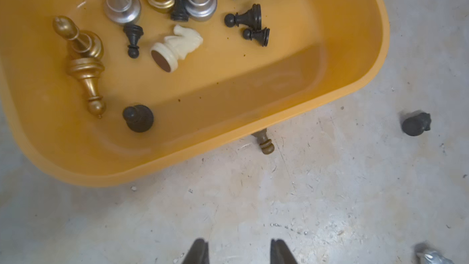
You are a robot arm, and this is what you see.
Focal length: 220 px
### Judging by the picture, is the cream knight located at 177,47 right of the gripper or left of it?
left

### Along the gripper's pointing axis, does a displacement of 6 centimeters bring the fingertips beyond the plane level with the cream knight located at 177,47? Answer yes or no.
no

